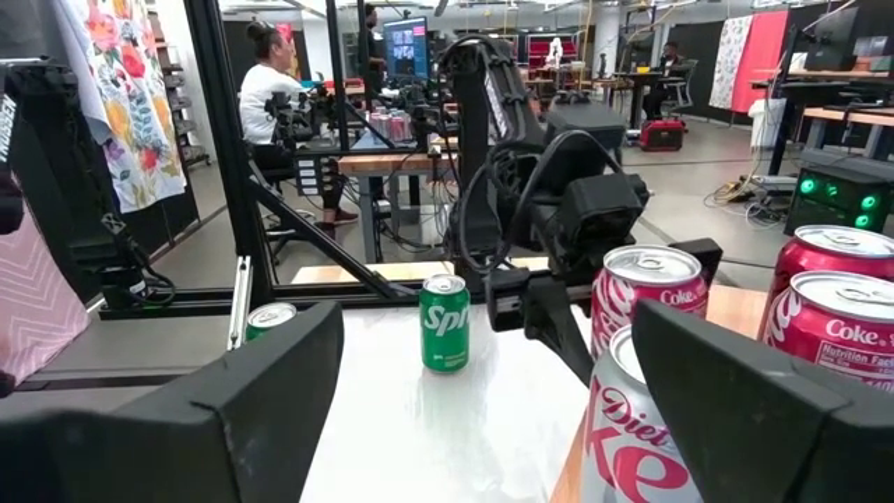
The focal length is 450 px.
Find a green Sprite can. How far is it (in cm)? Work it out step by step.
Position in the image: (266, 315)
Endpoints: (246, 329), (289, 304)
Apparent size = √((289 - 246)² + (329 - 304)²) = 50 px
Actual size ≈ 5.7 cm
Depth = focal length · actual size / apparent size = 450 · 5.7 / 50 = 51.3 cm
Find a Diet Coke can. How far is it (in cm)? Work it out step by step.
Position in the image: (647, 271)
Endpoints: (593, 307), (700, 269)
Apparent size = √((700 - 593)² + (307 - 269)²) = 114 px
Actual size ≈ 6.5 cm
Depth = focal length · actual size / apparent size = 450 · 6.5 / 114 = 25.7 cm
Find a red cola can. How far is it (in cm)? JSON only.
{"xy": [827, 246], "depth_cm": 28.2}
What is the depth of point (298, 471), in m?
0.084
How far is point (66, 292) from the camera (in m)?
2.782
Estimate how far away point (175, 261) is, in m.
3.438
